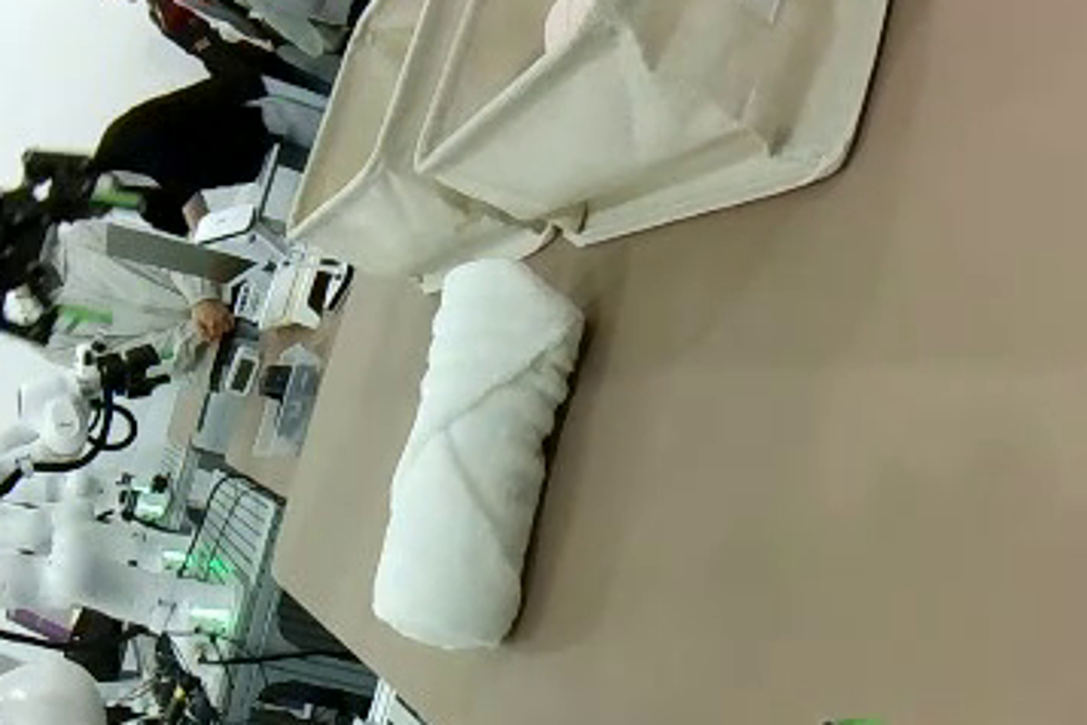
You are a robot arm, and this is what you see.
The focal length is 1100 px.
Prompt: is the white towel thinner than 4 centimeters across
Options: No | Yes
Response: No

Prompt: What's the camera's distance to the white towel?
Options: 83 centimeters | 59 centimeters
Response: 59 centimeters

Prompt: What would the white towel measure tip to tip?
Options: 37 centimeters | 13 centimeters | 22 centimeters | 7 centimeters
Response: 22 centimeters

